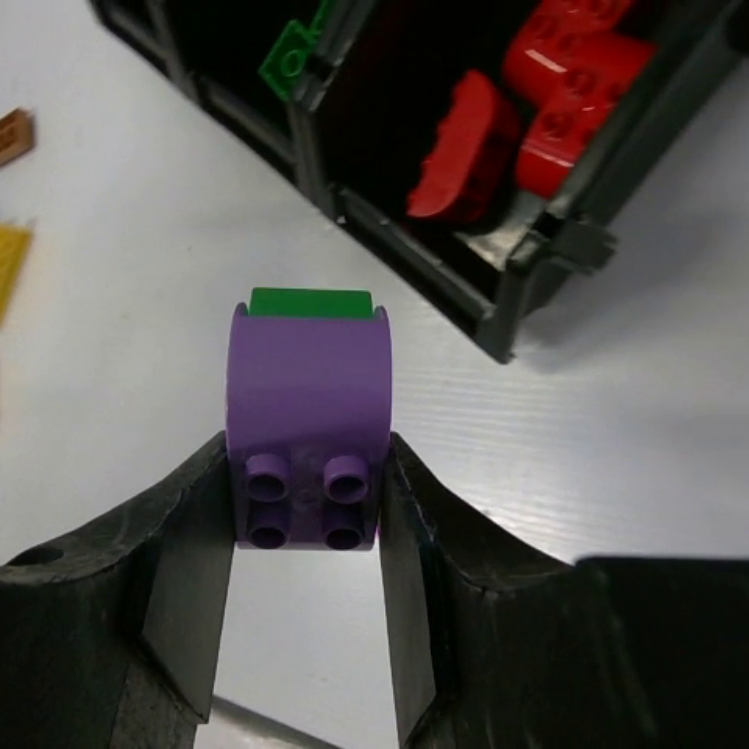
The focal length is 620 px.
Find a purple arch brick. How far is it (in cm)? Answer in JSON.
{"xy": [309, 378], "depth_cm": 11.9}
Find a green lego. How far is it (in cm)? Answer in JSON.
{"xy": [267, 303], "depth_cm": 13.2}
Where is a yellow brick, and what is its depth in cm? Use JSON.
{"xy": [3, 242], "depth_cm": 49.1}
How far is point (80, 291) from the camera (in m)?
0.463
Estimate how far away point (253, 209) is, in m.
0.365
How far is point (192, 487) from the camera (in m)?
0.104
